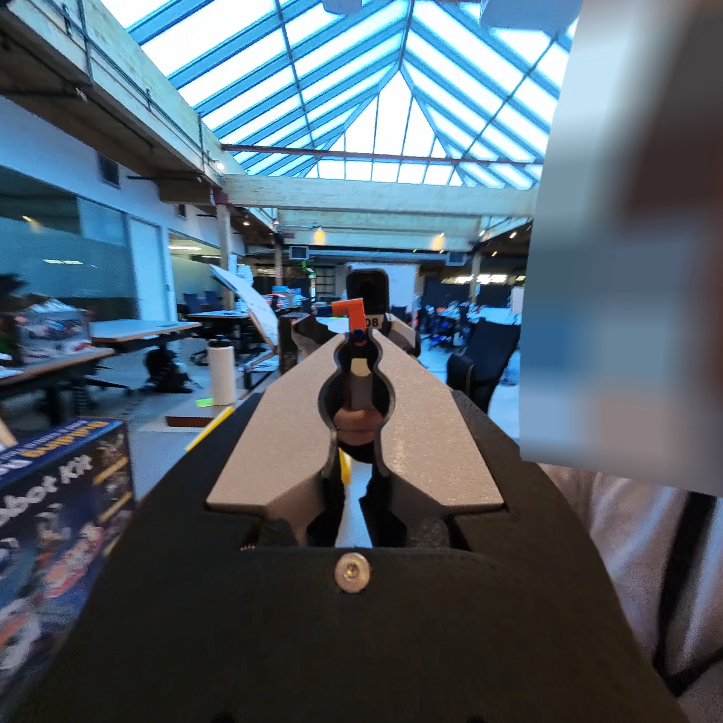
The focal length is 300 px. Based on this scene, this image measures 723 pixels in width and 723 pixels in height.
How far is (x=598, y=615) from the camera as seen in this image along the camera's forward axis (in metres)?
0.048

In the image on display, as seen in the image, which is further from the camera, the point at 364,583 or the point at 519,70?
the point at 519,70

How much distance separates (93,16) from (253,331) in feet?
12.185

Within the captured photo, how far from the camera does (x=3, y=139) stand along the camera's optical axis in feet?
11.454

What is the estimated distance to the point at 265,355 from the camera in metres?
1.437

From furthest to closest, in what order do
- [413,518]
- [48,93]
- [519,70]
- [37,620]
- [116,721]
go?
[519,70], [48,93], [37,620], [413,518], [116,721]

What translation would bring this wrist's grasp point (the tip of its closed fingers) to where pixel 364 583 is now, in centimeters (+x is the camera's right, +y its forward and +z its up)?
(0.1, -10.3, -5.1)

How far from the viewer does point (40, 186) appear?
397.9cm

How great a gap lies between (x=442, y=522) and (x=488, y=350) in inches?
59.86

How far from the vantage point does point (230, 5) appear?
392.2cm

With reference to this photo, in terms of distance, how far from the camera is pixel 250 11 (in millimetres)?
4091

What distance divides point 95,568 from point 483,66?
23.646 feet

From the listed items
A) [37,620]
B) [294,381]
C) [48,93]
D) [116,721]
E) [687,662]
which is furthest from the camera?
[48,93]

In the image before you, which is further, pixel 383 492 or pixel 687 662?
pixel 687 662

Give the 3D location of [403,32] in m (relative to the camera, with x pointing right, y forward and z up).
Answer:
(0.670, 4.796, 5.195)

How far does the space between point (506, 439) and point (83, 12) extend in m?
5.289

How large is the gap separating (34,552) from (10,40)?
17.572 ft

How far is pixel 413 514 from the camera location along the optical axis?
0.068 meters

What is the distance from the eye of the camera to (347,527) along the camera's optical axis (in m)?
0.506

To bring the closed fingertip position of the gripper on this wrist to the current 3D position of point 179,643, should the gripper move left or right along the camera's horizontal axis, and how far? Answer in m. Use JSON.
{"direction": "left", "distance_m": 0.025}

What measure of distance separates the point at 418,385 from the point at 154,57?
6503 mm

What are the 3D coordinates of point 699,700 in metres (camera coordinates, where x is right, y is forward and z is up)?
(0.250, 0.225, -0.251)

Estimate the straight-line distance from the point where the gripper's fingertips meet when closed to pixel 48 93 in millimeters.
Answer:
5371

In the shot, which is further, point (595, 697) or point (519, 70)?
point (519, 70)

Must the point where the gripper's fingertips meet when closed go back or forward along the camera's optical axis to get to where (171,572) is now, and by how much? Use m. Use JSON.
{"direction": "back", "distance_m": 0.099}

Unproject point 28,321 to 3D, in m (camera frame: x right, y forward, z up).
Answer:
(-1.698, 1.548, 0.207)

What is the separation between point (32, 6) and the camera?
8.315 feet
